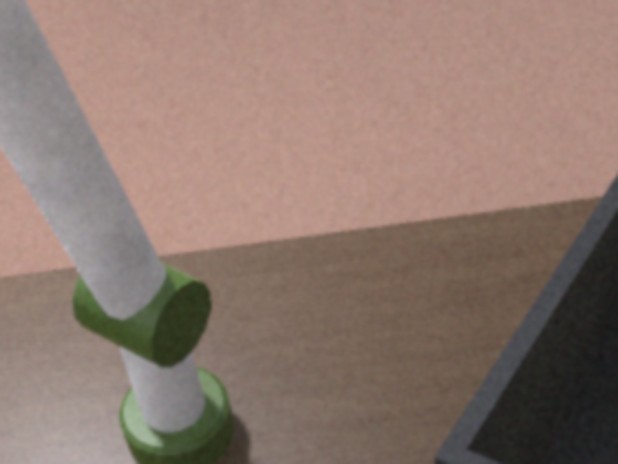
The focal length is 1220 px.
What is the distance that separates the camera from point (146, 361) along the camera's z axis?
2.576 feet

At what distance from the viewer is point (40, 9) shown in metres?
2.846

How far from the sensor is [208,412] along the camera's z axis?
85.1 centimetres

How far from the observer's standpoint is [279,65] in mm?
2624

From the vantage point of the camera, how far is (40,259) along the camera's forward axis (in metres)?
2.289

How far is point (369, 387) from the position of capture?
89.7cm
